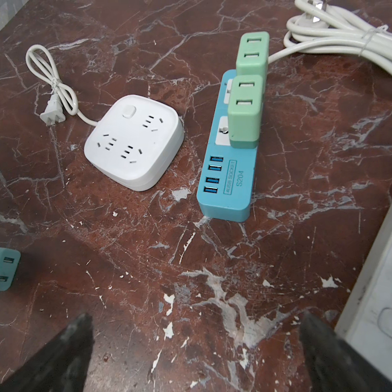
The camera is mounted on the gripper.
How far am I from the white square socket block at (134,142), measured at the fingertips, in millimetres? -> 198 mm
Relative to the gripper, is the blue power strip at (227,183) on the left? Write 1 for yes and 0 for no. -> 0
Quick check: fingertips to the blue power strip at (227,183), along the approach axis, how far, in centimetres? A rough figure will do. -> 13 cm
